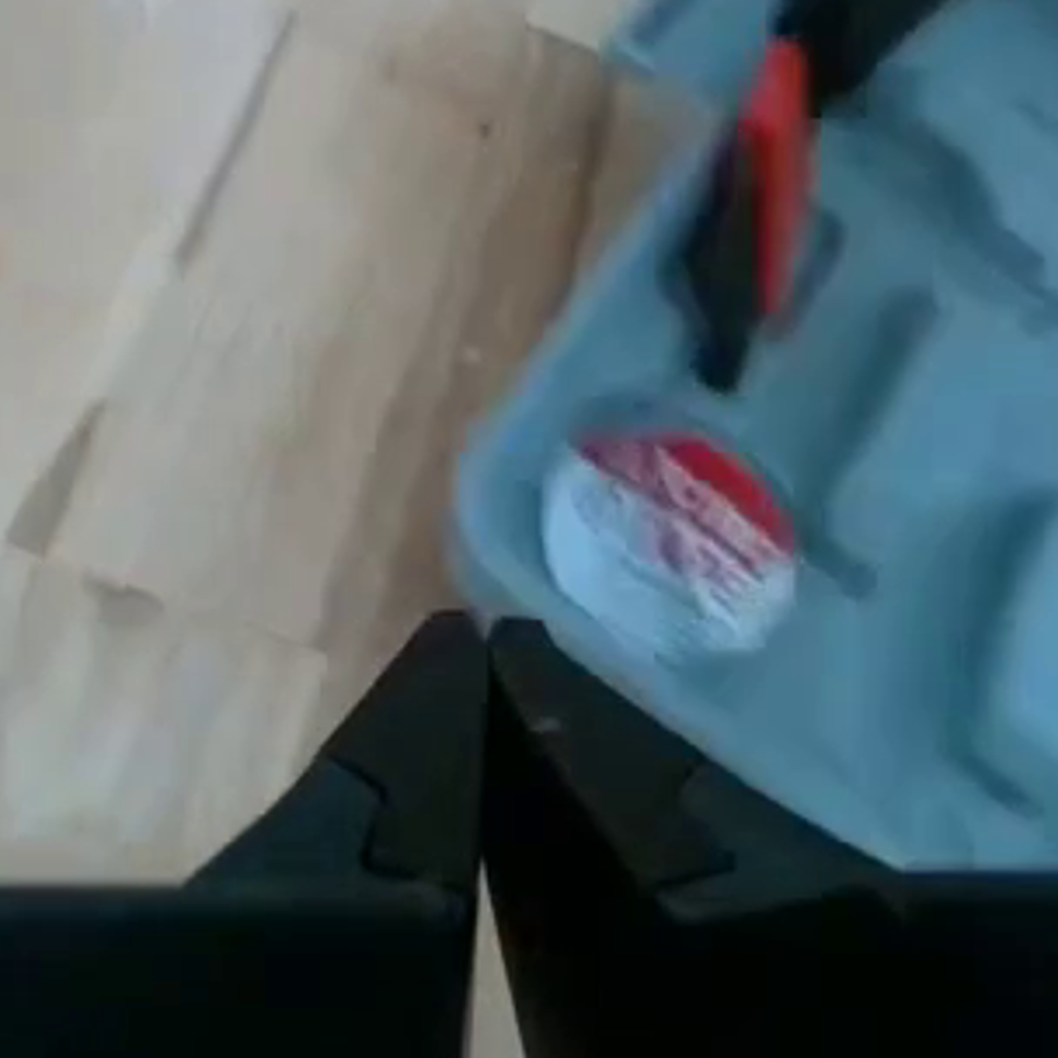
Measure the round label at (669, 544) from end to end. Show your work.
Physical size ≈ 3.0 cm
Edges: (669, 436), (669, 656)
Size in pixels = 656 - 436 = 220 px
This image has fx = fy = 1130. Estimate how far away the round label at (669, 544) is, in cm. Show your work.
Distance = focal length · physical size / size in pixels = 1130 · 3.0 / 220 = 15.4 cm
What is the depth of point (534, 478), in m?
0.143
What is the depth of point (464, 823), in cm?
6.5
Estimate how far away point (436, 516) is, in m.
0.158
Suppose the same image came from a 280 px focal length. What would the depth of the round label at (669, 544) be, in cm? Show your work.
Distance = focal length · physical size / size in pixels = 280 · 3.0 / 220 = 3.8 cm
